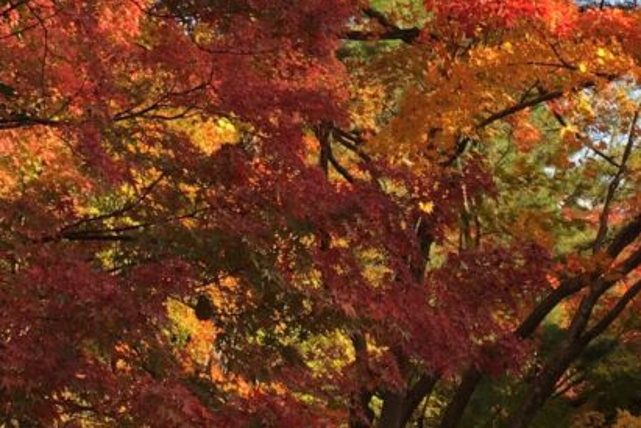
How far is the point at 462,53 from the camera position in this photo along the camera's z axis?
1210 cm

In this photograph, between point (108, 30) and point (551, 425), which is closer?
point (108, 30)

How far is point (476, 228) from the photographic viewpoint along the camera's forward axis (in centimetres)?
1330

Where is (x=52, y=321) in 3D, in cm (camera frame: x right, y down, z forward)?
(-115, 45, 607)

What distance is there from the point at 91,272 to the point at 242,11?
4.84ft

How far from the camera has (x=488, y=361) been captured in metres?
10.3

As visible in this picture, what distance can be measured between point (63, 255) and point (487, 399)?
1304cm

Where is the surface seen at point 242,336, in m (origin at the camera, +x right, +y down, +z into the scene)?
(-0.42, 0.66, 7.68)

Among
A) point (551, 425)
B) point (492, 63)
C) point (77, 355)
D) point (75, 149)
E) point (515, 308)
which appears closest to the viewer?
point (77, 355)

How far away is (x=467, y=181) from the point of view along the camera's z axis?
910 cm

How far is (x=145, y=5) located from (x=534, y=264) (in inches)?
121

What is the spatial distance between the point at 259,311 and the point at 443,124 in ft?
14.9

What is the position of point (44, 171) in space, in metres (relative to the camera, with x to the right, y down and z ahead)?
(-2.13, -0.33, 10.85)

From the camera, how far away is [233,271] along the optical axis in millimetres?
7106

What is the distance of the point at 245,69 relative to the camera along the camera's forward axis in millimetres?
7992

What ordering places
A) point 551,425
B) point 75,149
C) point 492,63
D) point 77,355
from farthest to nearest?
point 551,425, point 492,63, point 75,149, point 77,355

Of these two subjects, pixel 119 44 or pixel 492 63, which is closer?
pixel 119 44

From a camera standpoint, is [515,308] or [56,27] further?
[515,308]

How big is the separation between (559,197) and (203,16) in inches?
540

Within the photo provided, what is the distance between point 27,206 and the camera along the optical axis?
7140mm

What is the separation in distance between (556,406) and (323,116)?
12.8 m

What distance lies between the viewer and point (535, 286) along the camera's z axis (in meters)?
9.43

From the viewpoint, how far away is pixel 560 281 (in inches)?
507
